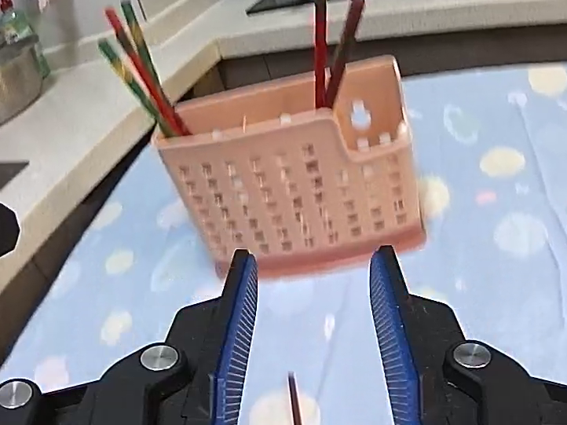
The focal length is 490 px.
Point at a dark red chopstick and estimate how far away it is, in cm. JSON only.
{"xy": [320, 57], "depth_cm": 31.4}
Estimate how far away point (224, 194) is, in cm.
36.0
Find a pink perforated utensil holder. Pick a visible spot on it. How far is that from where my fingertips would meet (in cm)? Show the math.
Where the fingertips would meet: at (316, 278), depth ~ 12.9 cm
Pink perforated utensil holder: at (280, 178), depth ~ 34.8 cm
Ahead = object depth - fingertip depth = 34.8 - 12.9 = 21.9 cm
Right of the fingertips ~ -2.4 cm
Down from the fingertips ~ -1.2 cm
Distance = sqrt(ahead**2 + right**2 + down**2) = sqrt(21.9**2 + (-2.4)**2 + (-1.2)**2) = 22.1 cm
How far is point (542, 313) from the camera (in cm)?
30.1
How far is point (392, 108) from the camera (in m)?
0.373
